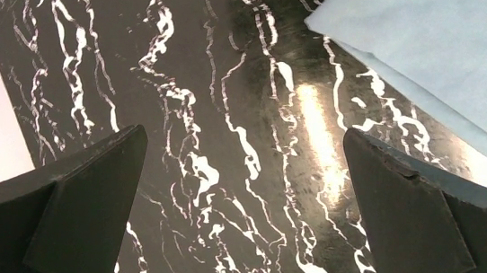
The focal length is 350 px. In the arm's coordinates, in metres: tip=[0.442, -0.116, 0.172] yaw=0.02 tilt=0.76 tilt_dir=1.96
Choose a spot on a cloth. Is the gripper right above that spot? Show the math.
Cloth: pixel (432, 4)
Going straight down, the gripper lands at: (307, 83)
Error right in the image ~ 0.086 m
Error up in the image ~ 0.063 m
Image right, in the arm's axes = (cos(yaw), sin(yaw)) = (cos(0.02), sin(0.02)) = (1.000, 0.020)
Image up, in the arm's axes = (-sin(yaw), cos(yaw)) = (-0.020, 1.000)
Move = error right * image right + error up * image up = 0.086 * (1.000, 0.020) + 0.063 * (-0.020, 1.000) = (0.085, 0.065) m
Target = tip + move = (0.442, -0.116) + (0.085, 0.065) = (0.527, -0.051) m
Distance to move = sqrt(0.085**2 + 0.065**2) = 0.107 m
Lined up (within 0.02 m)? 0.107 >= 0.02, so no
